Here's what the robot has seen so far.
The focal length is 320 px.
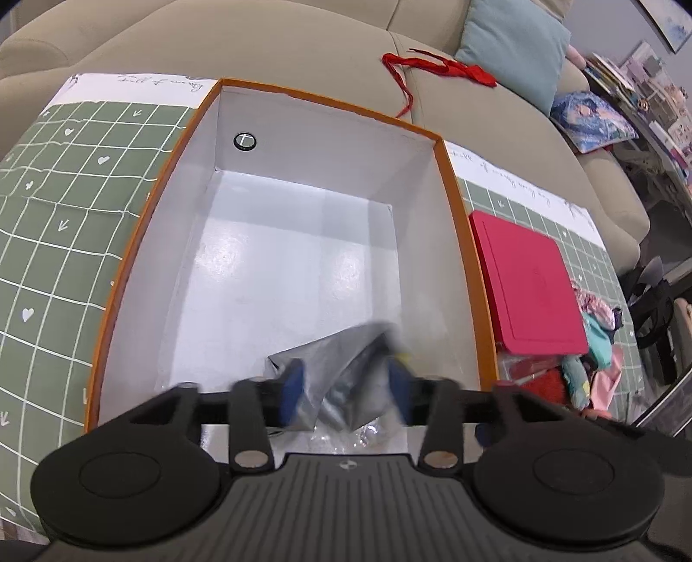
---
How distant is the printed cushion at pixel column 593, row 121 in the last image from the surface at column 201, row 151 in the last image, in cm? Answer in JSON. {"estimate_cm": 124.7}
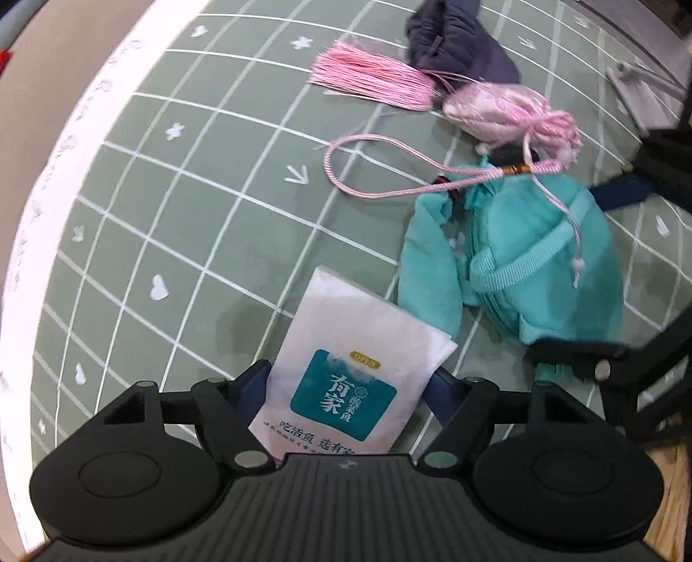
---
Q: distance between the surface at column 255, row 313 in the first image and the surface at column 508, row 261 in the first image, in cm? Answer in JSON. {"estimate_cm": 20.5}
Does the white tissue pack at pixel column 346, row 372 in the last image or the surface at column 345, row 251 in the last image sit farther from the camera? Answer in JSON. {"estimate": "surface at column 345, row 251 in the last image"}
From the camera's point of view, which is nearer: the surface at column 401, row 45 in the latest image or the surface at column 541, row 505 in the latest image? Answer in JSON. {"estimate": "surface at column 541, row 505 in the latest image"}
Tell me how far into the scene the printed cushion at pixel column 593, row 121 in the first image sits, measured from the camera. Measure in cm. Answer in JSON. {"estimate_cm": 78.8}
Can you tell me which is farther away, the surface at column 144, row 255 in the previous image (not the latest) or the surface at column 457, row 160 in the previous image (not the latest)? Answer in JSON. {"estimate": "surface at column 457, row 160 in the previous image (not the latest)"}
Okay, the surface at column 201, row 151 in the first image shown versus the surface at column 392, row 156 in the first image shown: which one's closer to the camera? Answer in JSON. {"estimate": "surface at column 201, row 151 in the first image shown"}
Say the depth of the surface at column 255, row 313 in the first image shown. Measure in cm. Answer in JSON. {"estimate_cm": 26.0}
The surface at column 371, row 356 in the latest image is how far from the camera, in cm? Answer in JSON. {"estimate_cm": 11.9}
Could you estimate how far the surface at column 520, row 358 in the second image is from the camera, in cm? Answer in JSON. {"estimate_cm": 13.3}
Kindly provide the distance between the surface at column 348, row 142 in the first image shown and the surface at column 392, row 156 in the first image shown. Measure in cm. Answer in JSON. {"estimate_cm": 4.6}
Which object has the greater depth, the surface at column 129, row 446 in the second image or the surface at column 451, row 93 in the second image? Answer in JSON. {"estimate": "surface at column 451, row 93 in the second image"}
